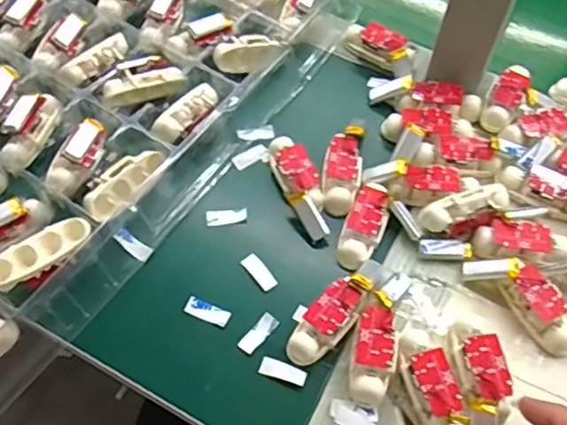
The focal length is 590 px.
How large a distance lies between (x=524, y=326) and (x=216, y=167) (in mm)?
228

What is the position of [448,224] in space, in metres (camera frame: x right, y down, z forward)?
(0.108, 0.008, 0.384)

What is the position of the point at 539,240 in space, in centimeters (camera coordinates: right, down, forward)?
(16.3, 1.8, 37.7)

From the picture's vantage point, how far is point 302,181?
395mm

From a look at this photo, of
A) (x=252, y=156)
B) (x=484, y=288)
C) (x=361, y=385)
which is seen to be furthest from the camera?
(x=252, y=156)

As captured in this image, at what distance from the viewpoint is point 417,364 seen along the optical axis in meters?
0.33

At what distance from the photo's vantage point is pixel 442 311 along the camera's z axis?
36.9cm

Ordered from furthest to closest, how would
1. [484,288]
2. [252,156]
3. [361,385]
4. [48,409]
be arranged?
[48,409]
[252,156]
[484,288]
[361,385]

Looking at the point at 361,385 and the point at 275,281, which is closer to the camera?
the point at 361,385

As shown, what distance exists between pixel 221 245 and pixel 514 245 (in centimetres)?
18.9

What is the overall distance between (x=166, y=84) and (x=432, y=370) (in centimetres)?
27.1

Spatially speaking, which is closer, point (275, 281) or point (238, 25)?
point (275, 281)

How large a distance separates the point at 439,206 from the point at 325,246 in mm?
79

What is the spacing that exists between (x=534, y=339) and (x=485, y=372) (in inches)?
1.99

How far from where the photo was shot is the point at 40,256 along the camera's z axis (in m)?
0.35

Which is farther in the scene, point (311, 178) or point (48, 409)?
point (48, 409)

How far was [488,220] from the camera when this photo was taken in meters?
0.39

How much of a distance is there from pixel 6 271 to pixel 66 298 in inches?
1.46

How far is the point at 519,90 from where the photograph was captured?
43.3cm

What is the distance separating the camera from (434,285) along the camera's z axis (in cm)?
37.7

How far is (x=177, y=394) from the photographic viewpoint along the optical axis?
34.1 centimetres

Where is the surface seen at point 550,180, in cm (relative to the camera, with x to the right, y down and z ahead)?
(18.2, -2.2, 40.1)

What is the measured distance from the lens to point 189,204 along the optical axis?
0.41 meters
